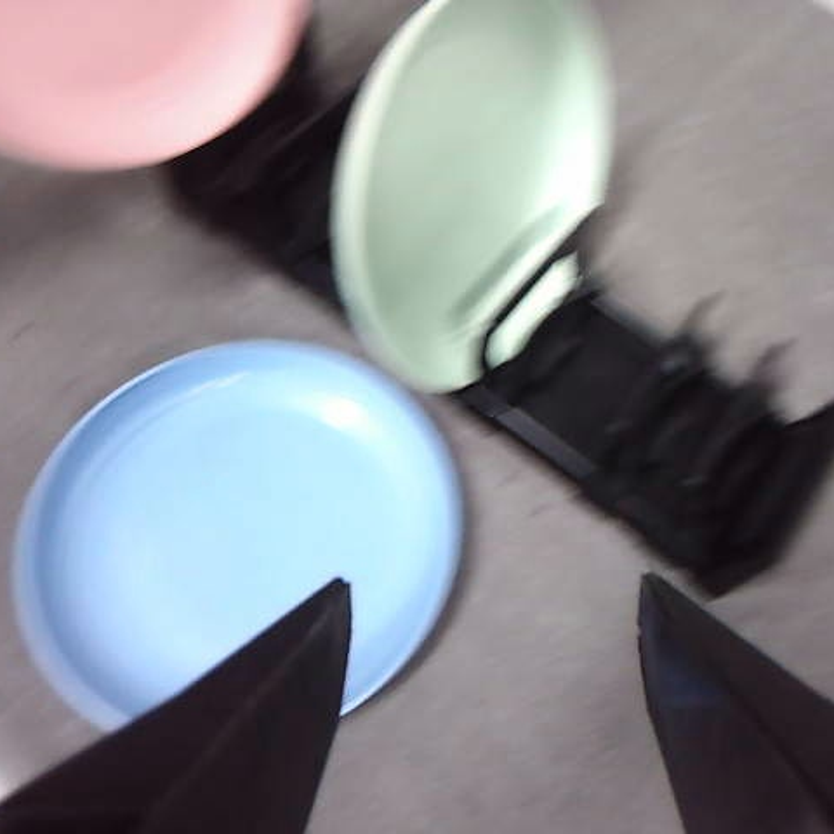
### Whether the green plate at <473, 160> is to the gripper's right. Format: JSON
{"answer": false}

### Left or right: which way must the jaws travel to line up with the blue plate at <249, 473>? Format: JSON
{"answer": "left"}

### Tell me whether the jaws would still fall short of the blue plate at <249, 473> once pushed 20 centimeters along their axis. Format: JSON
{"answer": true}

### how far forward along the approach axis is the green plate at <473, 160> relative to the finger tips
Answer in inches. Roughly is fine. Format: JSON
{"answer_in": 13}

